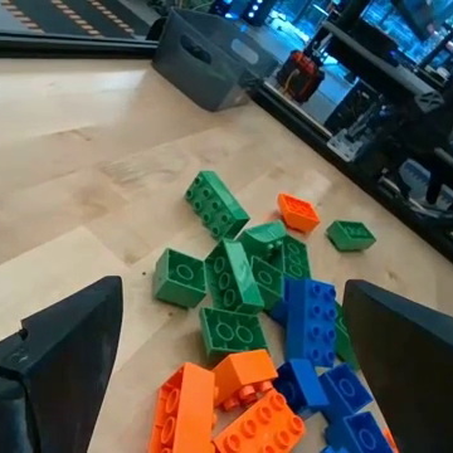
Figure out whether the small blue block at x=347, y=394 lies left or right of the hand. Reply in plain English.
Right, judging by the image.
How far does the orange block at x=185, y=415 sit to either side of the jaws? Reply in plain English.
0.016 m left or so.
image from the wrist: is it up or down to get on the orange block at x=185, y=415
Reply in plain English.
It's down.
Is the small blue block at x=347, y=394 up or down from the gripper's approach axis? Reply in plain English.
Shift down.
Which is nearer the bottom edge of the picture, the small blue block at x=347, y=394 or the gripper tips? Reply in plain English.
The small blue block at x=347, y=394 is nearer the bottom of the picture than the gripper tips.
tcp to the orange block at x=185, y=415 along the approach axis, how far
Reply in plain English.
About 0.062 m.
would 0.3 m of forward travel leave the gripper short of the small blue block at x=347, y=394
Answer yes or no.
No.
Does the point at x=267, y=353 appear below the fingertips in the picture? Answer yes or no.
Yes.
